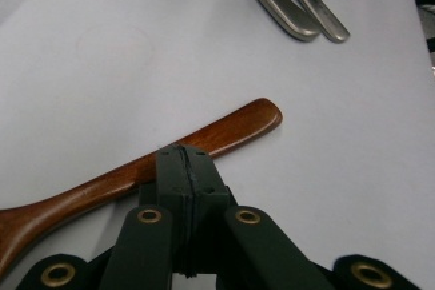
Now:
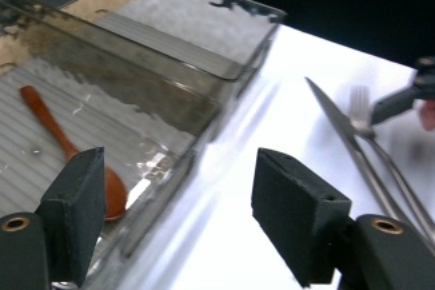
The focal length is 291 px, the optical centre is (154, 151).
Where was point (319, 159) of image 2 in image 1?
out of view
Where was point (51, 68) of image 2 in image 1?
out of view
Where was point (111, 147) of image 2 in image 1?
out of view
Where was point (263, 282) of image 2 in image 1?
[68, 110]
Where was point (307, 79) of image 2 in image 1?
out of view
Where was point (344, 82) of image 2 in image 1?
out of view
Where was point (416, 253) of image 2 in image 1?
on the gripper
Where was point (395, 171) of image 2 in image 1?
out of view
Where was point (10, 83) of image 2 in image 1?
out of view
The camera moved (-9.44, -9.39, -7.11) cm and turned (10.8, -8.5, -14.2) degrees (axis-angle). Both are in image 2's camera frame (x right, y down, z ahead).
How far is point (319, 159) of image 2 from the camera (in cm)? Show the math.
Match in image 1: out of view, so can't triangulate
Depth ≈ 28.1 cm
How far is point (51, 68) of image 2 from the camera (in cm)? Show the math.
Match in image 1: out of view, so can't triangulate
Depth ≈ 30.2 cm
